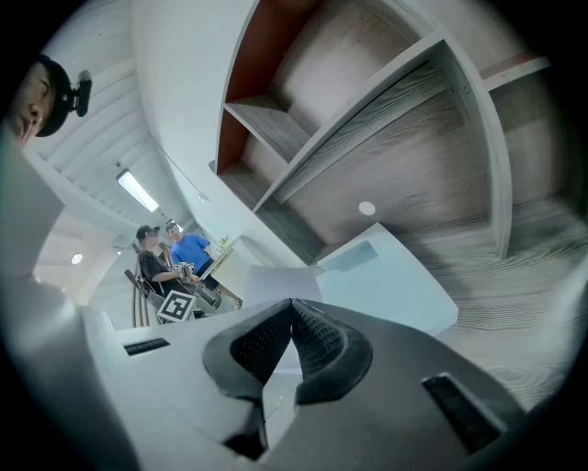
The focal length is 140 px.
what's the real distance the spot at (387,250) to the envelope at (394,281)
(Unit: cm)
Roughly 8.2 cm
am i right that the spot at (387,250) is further from camera than the envelope at (394,281)
Yes
How far away does the spot at (379,207) sit from the point where this was shot? (Unit: cm)
Roughly 34.8 cm
is the spot at (225,240) behind the spot at (268,133) depth-wise
Yes
